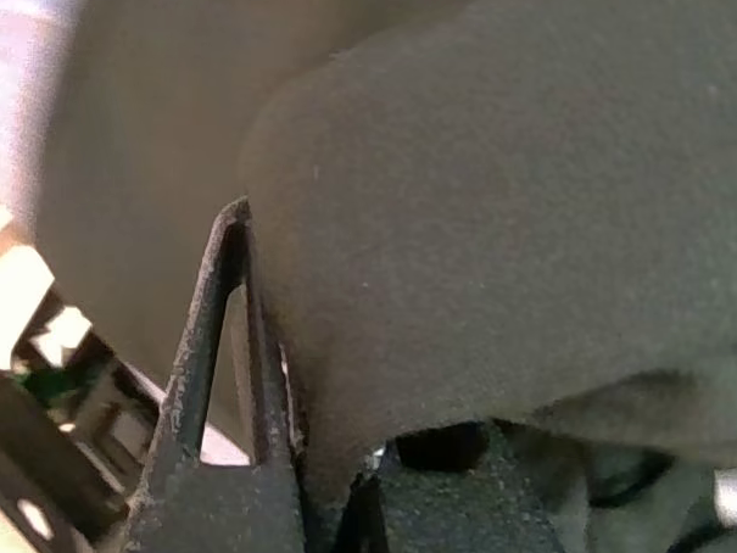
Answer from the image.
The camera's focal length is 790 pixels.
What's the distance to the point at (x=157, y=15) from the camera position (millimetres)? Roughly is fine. It's about 222 mm away.
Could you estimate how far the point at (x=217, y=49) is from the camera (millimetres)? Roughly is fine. The point at (x=217, y=49) sits about 214 mm away.
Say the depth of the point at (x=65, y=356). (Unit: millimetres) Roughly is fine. Maybe 832 mm.
